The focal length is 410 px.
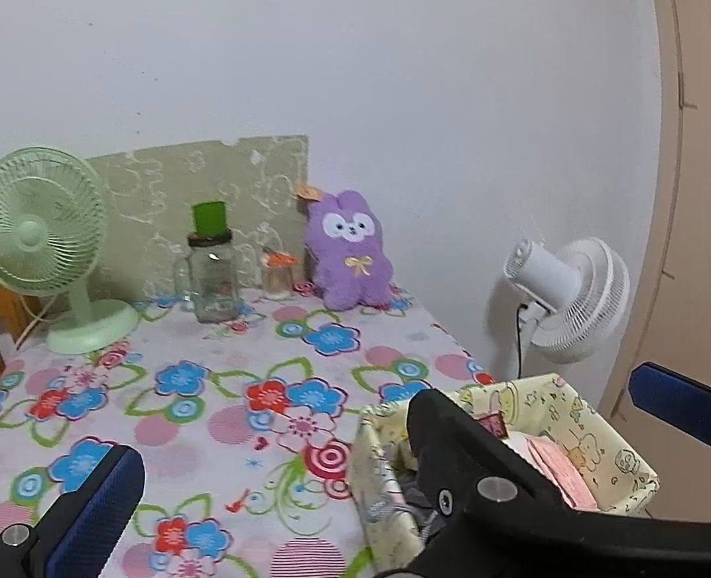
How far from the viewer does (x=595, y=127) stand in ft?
2.917

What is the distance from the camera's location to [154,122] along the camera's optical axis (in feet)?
2.000

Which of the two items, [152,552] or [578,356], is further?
[578,356]

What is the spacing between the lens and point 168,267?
70.9cm

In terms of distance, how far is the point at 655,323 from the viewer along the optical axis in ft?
3.377

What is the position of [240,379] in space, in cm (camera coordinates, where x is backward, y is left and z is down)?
(-48.9, 14.3, 11.2)

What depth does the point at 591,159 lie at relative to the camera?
36.22 inches

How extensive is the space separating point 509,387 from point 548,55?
85.4 centimetres

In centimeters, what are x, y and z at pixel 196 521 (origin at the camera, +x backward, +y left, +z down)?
(-28.6, 13.2, 19.6)

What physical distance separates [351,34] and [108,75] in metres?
0.440

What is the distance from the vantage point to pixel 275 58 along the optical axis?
63.5cm

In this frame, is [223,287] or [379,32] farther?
[379,32]

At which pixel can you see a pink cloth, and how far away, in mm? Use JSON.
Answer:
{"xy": [558, 466], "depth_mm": 286}

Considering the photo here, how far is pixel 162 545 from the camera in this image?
25.7 centimetres

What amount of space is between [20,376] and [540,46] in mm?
1213

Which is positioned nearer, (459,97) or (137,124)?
(137,124)

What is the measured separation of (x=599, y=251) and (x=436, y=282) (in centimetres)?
37.6

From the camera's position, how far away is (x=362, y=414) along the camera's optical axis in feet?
0.950
